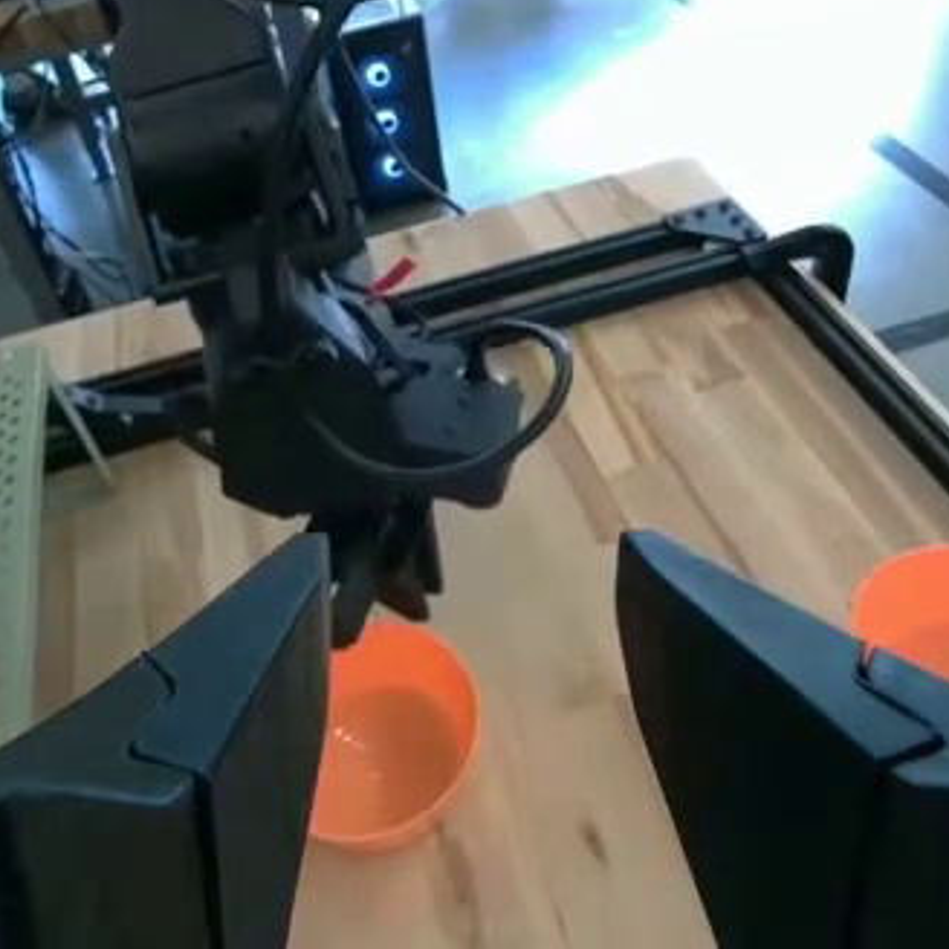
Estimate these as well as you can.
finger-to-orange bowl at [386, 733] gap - 428 mm
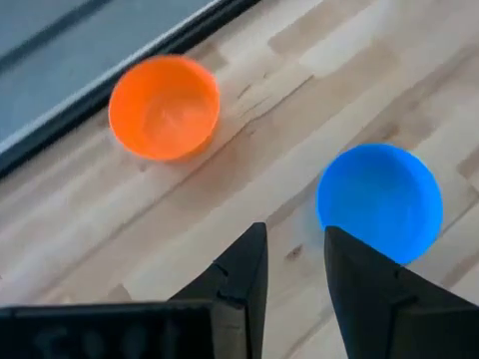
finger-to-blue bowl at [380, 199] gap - 269 mm
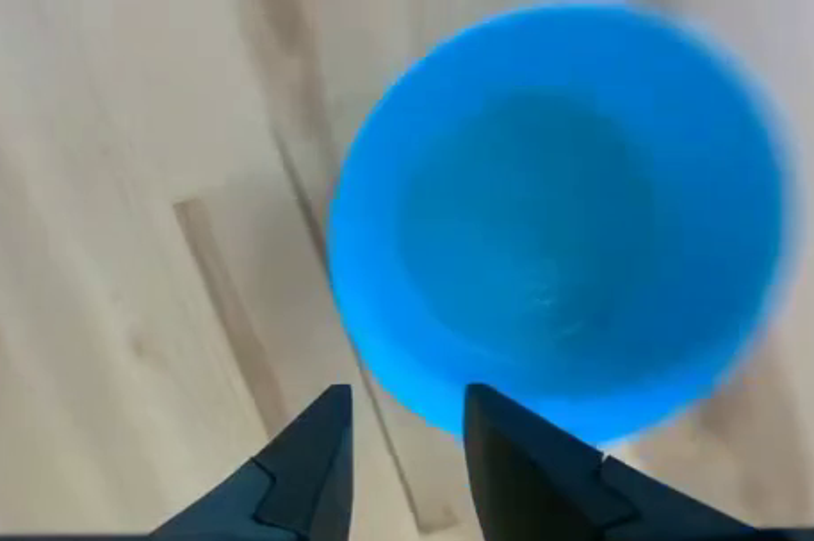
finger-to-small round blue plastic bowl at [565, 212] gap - 117 mm
